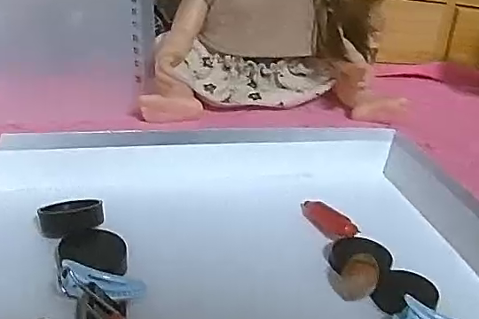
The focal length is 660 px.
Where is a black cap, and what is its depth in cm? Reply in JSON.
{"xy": [71, 219], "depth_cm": 32.8}
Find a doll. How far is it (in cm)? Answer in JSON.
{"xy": [262, 6], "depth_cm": 51.4}
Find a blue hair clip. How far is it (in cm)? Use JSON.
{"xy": [102, 285], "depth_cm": 29.0}
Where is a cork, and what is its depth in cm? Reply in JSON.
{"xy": [359, 272], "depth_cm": 31.6}
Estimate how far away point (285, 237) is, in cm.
36.2
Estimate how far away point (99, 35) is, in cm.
48.6
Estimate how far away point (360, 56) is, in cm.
52.8
